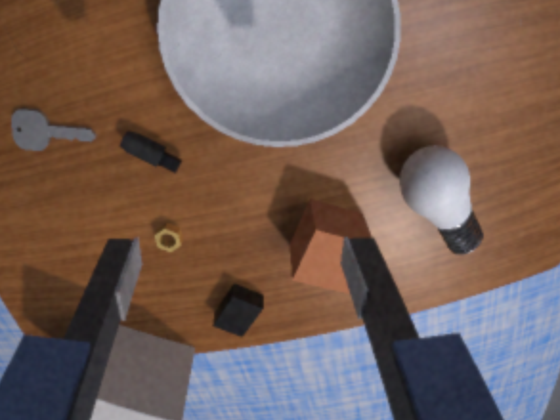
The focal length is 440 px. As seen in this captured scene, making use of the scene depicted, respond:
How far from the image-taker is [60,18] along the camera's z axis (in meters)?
0.216

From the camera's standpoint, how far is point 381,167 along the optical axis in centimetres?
27.0

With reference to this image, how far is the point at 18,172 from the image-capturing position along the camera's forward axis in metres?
0.264

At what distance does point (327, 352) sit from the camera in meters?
0.350

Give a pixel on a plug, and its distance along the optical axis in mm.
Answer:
[150,151], 246 mm

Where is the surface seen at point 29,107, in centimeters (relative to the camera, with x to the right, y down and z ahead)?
(-15.8, -6.1, 24.2)

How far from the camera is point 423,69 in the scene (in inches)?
9.45

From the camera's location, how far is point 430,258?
307 millimetres

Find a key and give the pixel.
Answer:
[43, 130]

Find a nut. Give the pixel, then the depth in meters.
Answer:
(169, 231), 0.278 meters

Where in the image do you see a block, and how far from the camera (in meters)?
(323, 245), 0.251 meters

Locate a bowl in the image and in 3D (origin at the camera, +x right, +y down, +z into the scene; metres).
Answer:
[280,27], at (0.001, -0.097, 0.222)

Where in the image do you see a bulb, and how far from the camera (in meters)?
(442, 195), 0.233 meters

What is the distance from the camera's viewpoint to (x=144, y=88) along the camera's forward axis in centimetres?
24.0

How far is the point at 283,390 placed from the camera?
0.375 m
